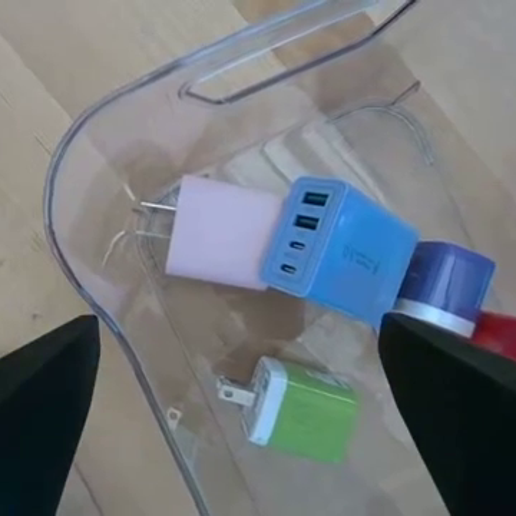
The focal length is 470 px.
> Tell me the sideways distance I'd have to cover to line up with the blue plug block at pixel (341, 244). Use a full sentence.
The horizontal offset in the image from the tool tip to the blue plug block at pixel (341, 244) is 4.1 cm right.
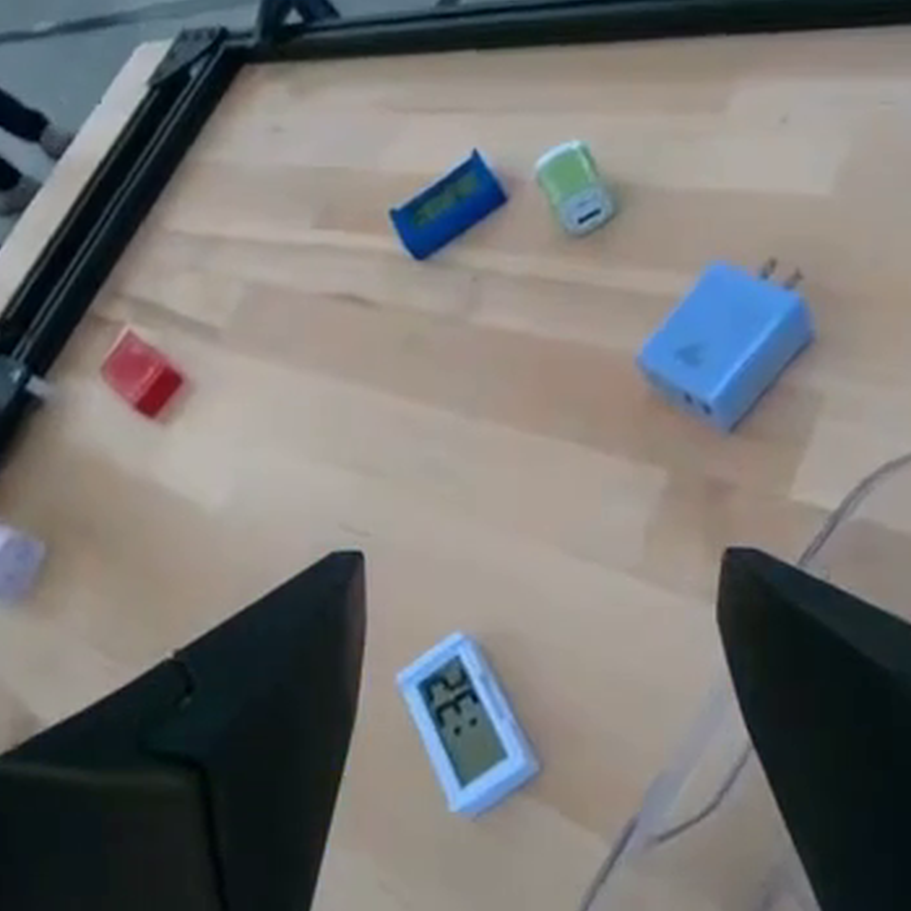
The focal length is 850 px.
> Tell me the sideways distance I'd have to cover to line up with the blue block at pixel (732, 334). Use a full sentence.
The horizontal offset in the image from the tool tip to the blue block at pixel (732, 334) is 9.1 cm right.
